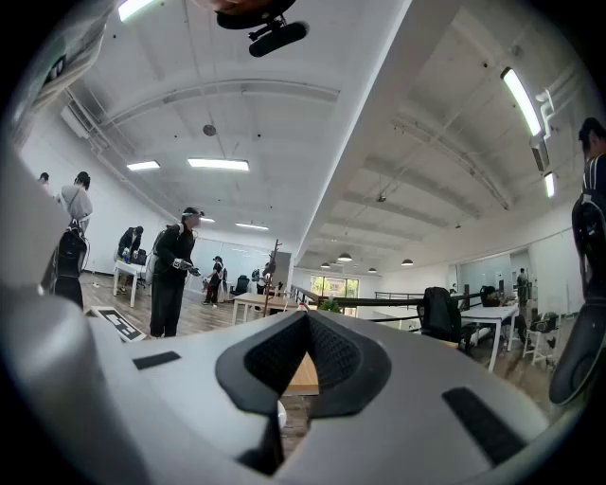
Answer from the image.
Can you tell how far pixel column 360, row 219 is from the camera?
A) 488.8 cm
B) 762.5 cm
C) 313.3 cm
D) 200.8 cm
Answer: A)
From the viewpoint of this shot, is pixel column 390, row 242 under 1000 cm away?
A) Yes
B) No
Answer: A)
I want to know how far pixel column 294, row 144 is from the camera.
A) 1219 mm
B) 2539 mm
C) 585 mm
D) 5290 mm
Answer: B)
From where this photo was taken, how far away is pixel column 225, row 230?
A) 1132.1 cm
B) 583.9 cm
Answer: B)
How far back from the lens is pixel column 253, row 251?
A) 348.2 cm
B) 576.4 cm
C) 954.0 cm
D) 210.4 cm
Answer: B)
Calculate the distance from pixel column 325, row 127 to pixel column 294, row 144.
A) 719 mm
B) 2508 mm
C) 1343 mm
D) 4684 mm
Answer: A)
